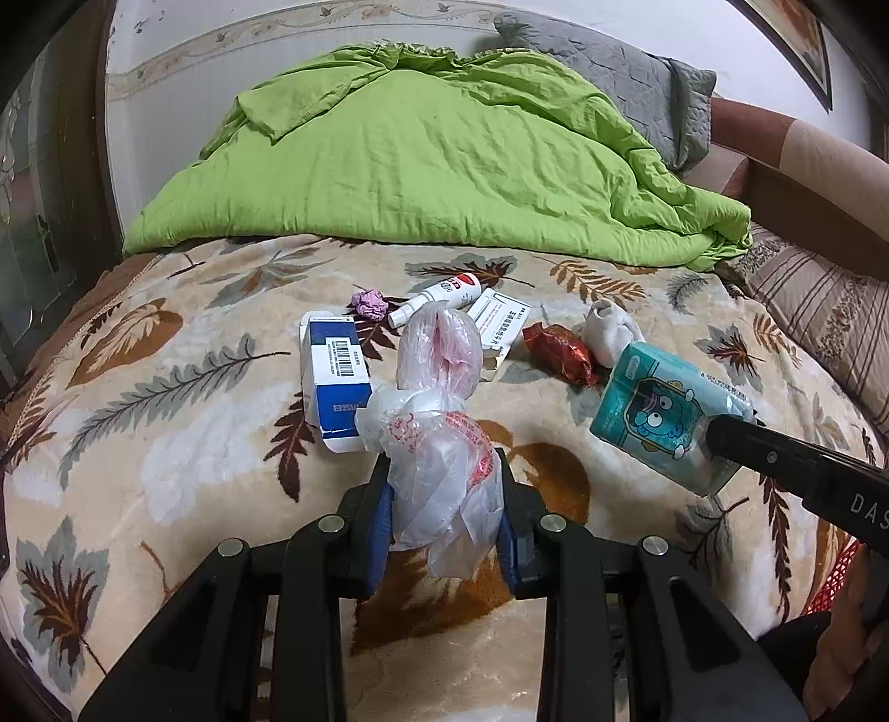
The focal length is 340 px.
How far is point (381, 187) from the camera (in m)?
0.451
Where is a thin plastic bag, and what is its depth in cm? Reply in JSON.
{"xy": [439, 347], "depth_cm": 12.3}
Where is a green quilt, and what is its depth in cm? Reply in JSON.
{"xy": [399, 144], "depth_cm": 46.0}
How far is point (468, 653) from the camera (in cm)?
11.2
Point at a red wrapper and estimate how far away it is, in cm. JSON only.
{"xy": [554, 347], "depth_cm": 26.2}
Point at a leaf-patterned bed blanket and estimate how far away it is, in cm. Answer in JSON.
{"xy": [165, 437], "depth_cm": 18.1}
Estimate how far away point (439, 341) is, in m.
0.123
